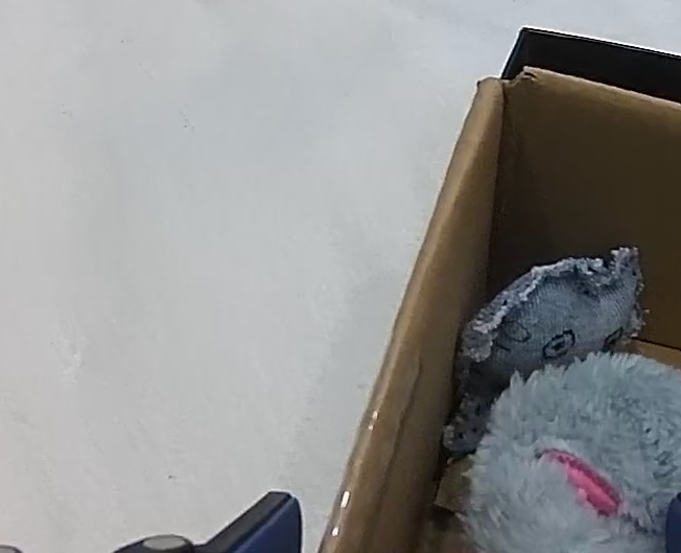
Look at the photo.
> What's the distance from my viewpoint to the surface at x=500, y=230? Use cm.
About 20.7 cm.
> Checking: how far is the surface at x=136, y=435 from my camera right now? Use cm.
About 25.0 cm.
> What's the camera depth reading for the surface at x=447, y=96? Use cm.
About 32.1 cm.
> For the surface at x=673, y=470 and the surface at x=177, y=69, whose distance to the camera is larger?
The surface at x=177, y=69.
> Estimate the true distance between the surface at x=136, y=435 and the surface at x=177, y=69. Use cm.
About 18.5 cm.
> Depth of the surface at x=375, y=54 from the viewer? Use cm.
About 34.3 cm.
